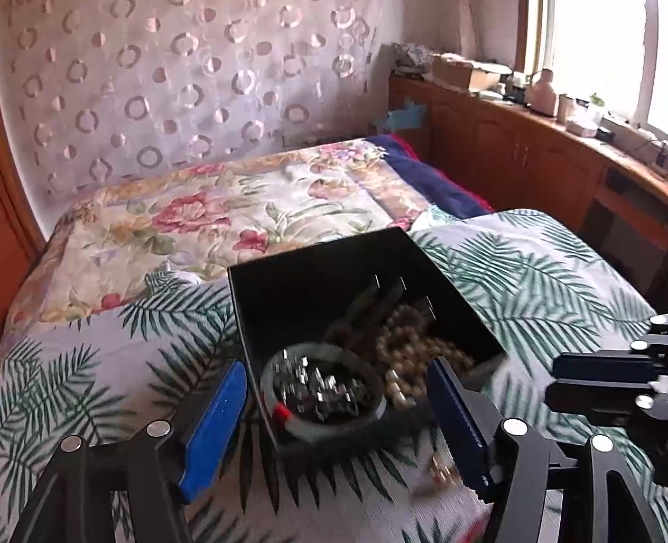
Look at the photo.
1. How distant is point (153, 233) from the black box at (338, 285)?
about 0.8 metres
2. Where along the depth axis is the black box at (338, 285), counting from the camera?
about 0.2 metres
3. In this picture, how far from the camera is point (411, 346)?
about 0.2 metres
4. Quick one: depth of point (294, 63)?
about 1.6 metres
